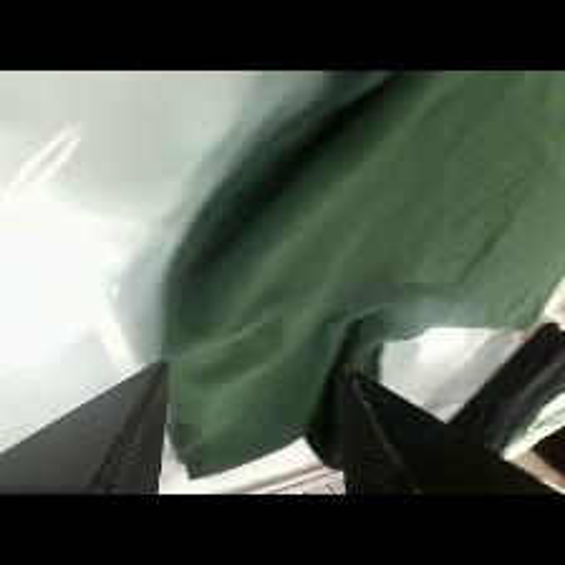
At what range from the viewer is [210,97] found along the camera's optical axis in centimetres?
20.4

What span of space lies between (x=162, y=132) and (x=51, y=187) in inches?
1.59

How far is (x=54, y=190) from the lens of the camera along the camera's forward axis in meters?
0.186

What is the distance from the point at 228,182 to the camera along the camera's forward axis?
0.237 meters

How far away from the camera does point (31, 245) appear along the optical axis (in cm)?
19.4

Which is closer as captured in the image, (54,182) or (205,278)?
(54,182)

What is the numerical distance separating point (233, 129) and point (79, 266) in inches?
2.91

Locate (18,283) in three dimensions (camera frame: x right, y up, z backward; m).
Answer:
(-0.081, 0.003, -0.201)

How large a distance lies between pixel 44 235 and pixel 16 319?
1.36 inches

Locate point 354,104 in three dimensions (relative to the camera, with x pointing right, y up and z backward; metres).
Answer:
(0.039, 0.081, -0.260)

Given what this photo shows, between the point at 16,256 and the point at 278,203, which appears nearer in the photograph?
the point at 16,256

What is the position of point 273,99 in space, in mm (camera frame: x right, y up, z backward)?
(4, 72, -226)

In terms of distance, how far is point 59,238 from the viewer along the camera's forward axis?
19.9cm

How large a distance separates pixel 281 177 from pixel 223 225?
32mm

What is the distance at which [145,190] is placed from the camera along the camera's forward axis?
0.210m

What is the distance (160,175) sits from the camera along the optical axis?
0.210 metres

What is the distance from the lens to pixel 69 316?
224mm

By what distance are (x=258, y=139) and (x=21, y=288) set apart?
0.102 meters

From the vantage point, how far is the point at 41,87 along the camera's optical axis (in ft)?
0.538

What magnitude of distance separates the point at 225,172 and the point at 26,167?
0.079 meters

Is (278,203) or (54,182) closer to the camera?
(54,182)
